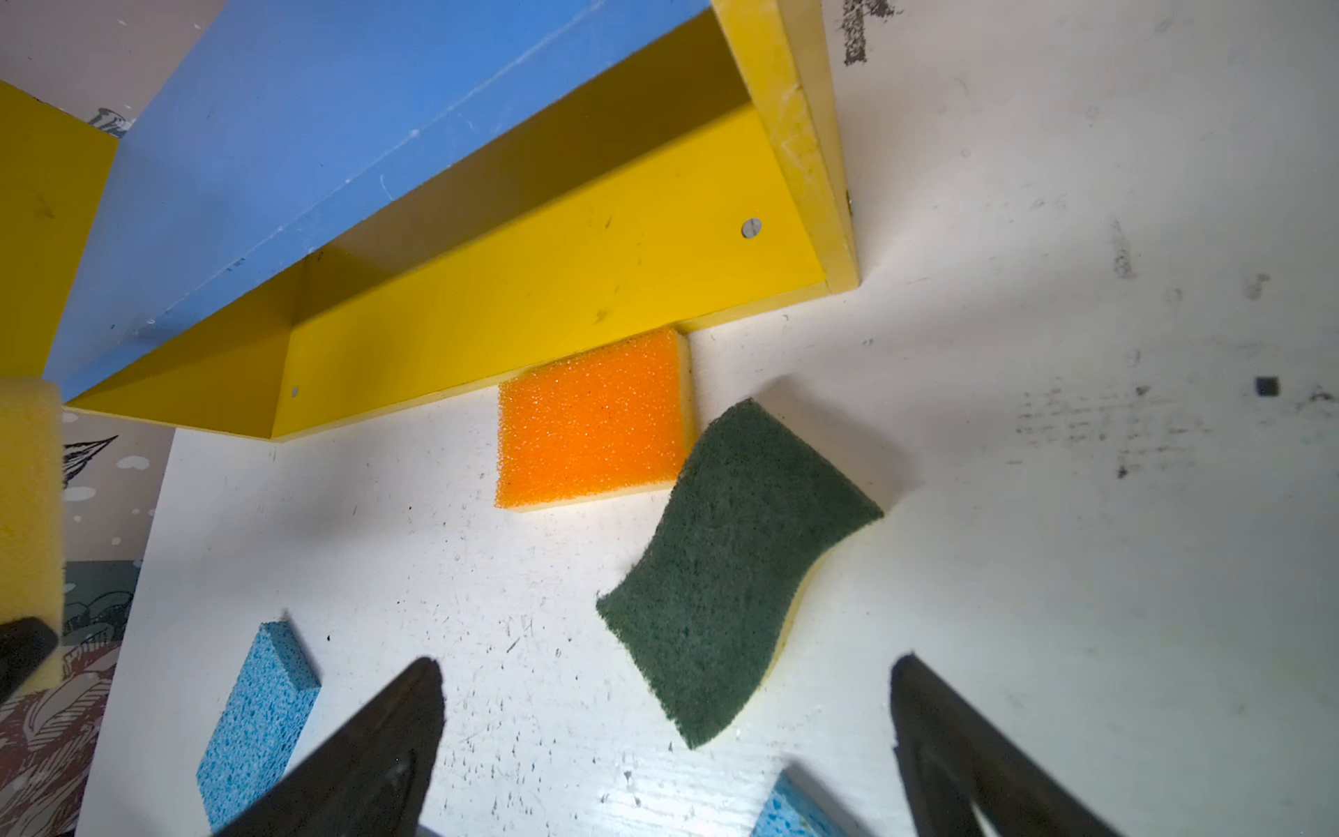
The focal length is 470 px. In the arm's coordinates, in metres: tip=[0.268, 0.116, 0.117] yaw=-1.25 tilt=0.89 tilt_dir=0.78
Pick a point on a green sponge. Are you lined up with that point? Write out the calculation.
Green sponge: at (731, 565)
Where the gripper would land if it went straight down: (802, 629)
Error right in the image ≈ -0.020 m
Error up in the image ≈ 0.022 m
Image right, in the arm's axes = (cos(yaw), sin(yaw)) = (cos(-1.25), sin(-1.25)) = (0.315, -0.949)
Image up, in the arm's axes = (-sin(yaw), cos(yaw)) = (0.949, 0.315)
Move = error right × image right + error up × image up = -0.020 × (0.315, -0.949) + 0.022 × (0.949, 0.315) = (0.015, 0.026) m
Target = tip + move = (0.268, 0.116) + (0.015, 0.026) = (0.283, 0.142) m
Length of the move = √(0.015² + 0.026²) = 0.030 m
Lined up (within 0.02 m)? 0.030 ≥ 0.02, so no
